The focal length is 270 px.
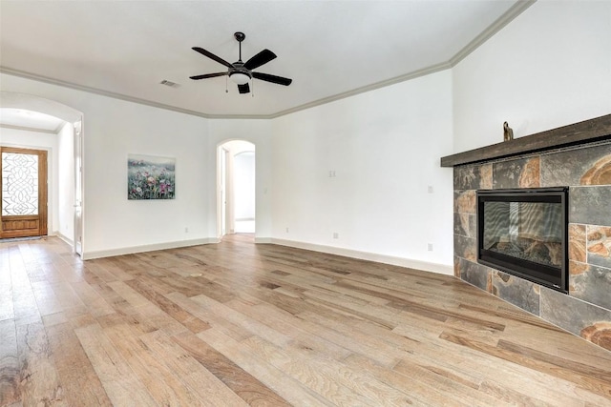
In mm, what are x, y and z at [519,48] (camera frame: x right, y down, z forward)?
(2212, -1606, 2818)

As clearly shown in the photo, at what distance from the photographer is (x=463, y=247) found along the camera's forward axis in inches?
143

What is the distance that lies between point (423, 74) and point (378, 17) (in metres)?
1.54

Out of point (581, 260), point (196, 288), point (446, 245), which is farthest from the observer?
point (446, 245)

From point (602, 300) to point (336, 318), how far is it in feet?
6.61

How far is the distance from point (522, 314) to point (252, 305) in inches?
103

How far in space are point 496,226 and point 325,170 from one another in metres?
3.11

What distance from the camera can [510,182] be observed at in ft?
9.53

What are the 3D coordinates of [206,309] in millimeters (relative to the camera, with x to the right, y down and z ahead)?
(-981, 1052, 2711)

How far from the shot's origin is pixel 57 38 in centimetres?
334

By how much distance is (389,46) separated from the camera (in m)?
3.54

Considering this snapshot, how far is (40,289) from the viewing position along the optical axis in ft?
11.0

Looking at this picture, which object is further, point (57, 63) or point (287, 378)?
point (57, 63)

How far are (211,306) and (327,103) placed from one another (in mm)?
4293

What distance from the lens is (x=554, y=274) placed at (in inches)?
95.7

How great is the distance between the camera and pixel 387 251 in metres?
4.58

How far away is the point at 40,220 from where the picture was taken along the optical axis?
7762 millimetres

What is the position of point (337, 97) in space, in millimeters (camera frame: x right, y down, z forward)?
(613, -2033, 5238)

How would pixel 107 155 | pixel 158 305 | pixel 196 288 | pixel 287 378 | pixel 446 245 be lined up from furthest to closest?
pixel 107 155, pixel 446 245, pixel 196 288, pixel 158 305, pixel 287 378

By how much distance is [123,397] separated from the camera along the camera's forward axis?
1.51m

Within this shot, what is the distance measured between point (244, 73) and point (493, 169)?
10.3 ft

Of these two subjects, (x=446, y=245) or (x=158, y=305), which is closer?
(x=158, y=305)

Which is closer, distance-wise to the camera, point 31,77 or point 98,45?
point 98,45
